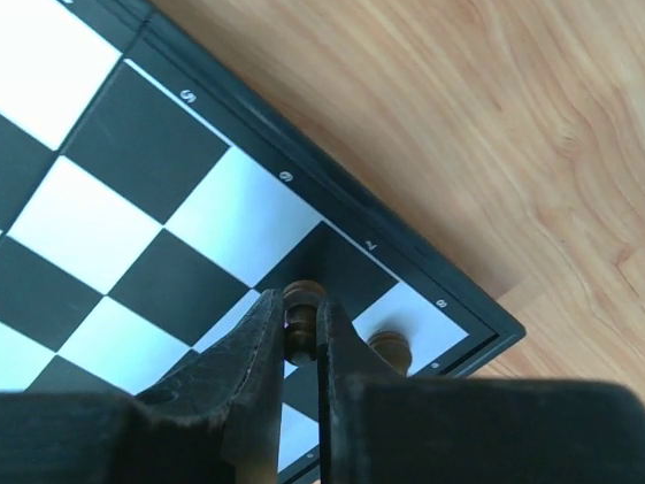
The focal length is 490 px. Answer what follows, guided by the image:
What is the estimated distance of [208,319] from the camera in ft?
0.568

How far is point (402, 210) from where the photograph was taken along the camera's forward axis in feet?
0.578

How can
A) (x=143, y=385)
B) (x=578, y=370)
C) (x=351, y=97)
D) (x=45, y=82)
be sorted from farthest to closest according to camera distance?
(x=578, y=370) → (x=143, y=385) → (x=351, y=97) → (x=45, y=82)

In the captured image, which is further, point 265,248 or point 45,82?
point 265,248

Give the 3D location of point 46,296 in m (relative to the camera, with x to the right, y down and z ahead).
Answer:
(-0.094, 0.018, 0.167)

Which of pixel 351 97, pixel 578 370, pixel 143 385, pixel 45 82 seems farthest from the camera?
pixel 578 370

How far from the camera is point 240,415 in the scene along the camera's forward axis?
0.071m

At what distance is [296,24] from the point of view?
14.5 centimetres

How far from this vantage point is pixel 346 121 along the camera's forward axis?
160mm

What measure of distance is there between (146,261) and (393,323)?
0.286 ft

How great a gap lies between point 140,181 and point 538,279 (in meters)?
0.149

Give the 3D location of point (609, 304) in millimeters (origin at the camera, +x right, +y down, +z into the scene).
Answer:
(116, 25, 199)

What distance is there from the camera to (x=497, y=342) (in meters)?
0.179

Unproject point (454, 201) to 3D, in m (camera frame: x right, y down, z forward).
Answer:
(0.047, -0.014, 0.175)

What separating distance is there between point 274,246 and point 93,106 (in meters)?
0.066

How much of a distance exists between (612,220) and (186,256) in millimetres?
151

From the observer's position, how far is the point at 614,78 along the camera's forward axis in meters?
0.154

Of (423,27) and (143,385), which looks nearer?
(423,27)

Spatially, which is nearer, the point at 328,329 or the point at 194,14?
the point at 328,329

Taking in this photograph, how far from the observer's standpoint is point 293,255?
161mm

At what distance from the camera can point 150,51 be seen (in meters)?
0.129

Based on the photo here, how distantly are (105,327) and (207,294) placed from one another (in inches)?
1.59

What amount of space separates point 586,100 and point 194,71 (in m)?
0.122
